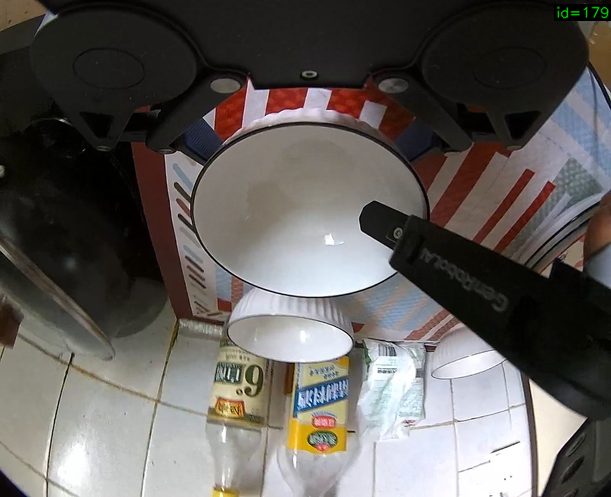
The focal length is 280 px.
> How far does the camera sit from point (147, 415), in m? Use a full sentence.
From the lens, point (147, 415) is about 0.264 meters away.
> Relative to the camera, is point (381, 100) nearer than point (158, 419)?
yes
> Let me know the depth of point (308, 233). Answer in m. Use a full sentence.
Point (308, 233) sits 0.167 meters from the camera.
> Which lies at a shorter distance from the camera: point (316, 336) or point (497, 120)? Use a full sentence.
Of point (316, 336) and point (497, 120), the shallower in depth is point (497, 120).
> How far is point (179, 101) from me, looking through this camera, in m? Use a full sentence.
Measured from the camera, point (179, 101) is 0.063 meters away.
